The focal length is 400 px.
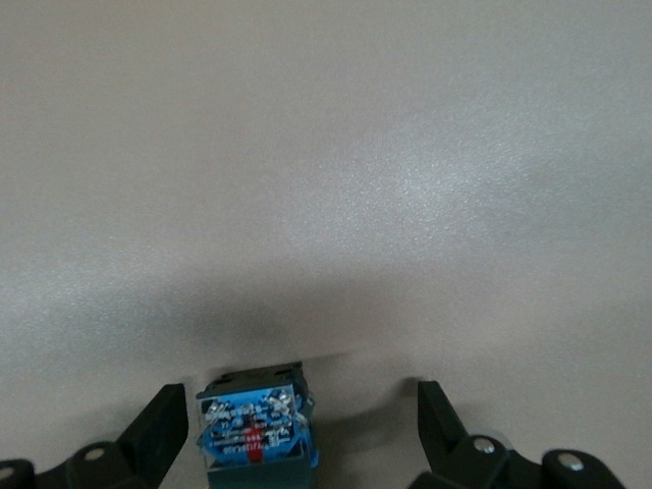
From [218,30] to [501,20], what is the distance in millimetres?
109

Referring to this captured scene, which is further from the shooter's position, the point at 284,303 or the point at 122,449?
the point at 284,303

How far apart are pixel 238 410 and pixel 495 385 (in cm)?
9.3

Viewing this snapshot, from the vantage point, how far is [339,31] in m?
0.15

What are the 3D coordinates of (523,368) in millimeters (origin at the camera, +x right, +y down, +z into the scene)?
(73, 46, 146)

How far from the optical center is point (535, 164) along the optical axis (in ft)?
0.48

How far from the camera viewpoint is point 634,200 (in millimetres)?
144

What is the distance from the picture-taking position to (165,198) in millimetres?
155

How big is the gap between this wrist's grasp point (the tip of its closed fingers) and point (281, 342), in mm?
27

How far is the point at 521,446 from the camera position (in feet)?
0.48

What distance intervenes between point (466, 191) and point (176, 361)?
12.9 centimetres

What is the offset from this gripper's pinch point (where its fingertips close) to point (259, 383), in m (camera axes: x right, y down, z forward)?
(-0.012, -0.013, -0.031)

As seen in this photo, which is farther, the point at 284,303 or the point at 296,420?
the point at 284,303

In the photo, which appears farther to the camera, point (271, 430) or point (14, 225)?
point (14, 225)

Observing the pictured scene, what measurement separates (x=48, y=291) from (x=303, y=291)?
104 millimetres

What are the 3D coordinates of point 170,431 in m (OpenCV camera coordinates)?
(-0.054, 0.064, 0.135)

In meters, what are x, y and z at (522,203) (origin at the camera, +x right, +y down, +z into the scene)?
(0.072, -0.016, 0.147)

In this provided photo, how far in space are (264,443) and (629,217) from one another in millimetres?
152

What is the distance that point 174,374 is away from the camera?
0.505ft

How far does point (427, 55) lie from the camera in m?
0.15

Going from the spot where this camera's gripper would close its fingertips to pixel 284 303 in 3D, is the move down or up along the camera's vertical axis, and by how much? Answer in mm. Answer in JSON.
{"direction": "up", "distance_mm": 38}

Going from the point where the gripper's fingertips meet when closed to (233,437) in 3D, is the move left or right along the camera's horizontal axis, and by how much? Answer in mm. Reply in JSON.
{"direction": "left", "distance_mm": 19}

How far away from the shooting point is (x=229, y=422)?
0.12 m

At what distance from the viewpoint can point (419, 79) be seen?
0.15 meters

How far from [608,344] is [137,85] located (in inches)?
8.14
